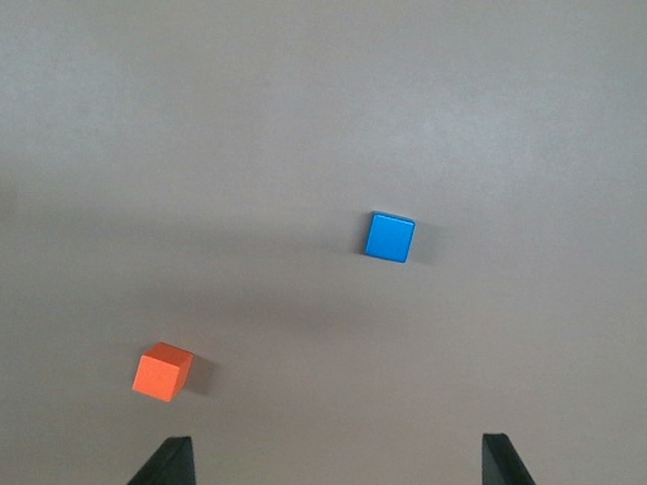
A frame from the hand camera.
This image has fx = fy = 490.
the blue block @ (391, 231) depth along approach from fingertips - 0.418 m
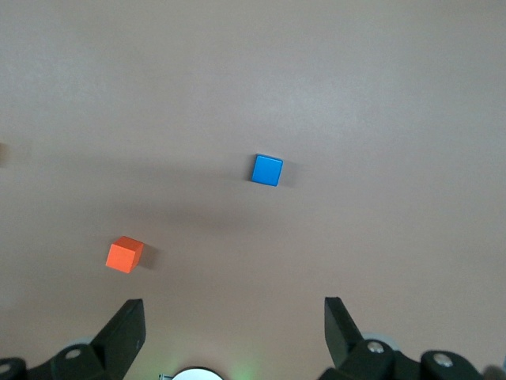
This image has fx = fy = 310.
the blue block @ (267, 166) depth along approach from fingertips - 0.415 m
